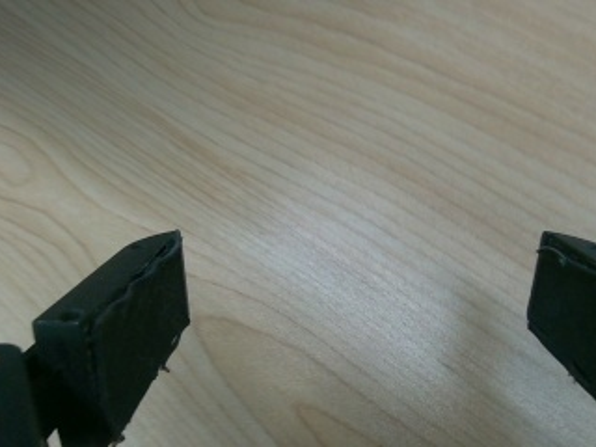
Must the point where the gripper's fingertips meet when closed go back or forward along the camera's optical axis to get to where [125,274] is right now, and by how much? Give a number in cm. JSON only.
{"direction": "back", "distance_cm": 3.8}

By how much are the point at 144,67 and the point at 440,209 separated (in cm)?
12.6

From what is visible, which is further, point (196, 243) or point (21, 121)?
point (21, 121)

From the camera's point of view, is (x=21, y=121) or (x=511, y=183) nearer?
(x=511, y=183)

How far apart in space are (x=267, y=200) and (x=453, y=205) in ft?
0.208

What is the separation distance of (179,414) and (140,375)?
5.5 cm

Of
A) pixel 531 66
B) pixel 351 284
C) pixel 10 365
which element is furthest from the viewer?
pixel 531 66

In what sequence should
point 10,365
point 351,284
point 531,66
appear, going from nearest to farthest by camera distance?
point 10,365 → point 351,284 → point 531,66

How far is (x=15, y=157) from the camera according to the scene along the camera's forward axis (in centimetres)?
15.4

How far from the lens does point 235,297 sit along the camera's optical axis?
13.0 centimetres

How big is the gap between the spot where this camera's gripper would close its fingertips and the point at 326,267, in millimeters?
21

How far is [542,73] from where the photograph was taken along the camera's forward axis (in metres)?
0.149

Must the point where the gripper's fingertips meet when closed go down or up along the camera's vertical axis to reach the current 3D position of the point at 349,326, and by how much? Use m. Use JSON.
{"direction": "down", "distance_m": 0.025}

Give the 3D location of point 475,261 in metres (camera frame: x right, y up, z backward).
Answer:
(0.058, -0.012, -0.128)

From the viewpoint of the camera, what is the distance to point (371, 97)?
5.95 inches

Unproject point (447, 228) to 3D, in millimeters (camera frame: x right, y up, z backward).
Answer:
(50, -2, -132)

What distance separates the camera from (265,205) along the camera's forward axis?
0.458 ft

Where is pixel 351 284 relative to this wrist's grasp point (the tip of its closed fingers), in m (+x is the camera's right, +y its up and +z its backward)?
(0.001, -0.013, -0.017)

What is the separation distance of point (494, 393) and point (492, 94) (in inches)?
4.16

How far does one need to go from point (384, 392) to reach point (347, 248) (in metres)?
0.045

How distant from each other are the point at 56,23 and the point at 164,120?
0.072 m

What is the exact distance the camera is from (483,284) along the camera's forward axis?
0.125 meters

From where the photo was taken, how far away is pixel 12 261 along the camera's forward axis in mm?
139

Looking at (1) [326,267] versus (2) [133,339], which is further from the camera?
(1) [326,267]

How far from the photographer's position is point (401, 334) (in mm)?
122

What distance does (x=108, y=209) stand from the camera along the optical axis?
0.469 feet

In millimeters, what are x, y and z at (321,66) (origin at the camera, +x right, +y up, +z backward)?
(9, 62, -158)
